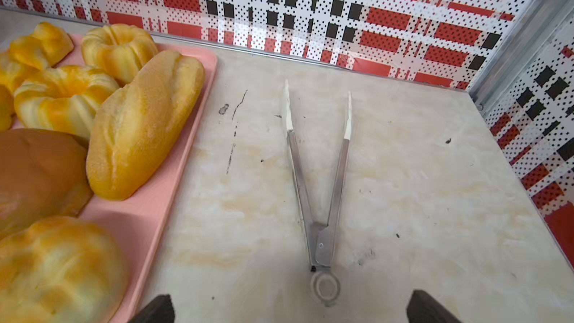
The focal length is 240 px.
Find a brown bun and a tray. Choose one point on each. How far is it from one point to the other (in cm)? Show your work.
Brown bun: pixel (142, 116), depth ≈ 21.7 cm
Tray: pixel (134, 219), depth ≈ 21.0 cm
Difference in the image plane ≈ 8.4 cm
Depth difference = 21.7 − 21.0 = 0.7 cm
Total distance = √(difference in the image plane² + depth difference²) = √(8.4² + 0.7²) = 8.4 cm
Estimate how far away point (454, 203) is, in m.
0.26
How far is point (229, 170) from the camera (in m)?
0.26
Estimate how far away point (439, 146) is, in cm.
31.6
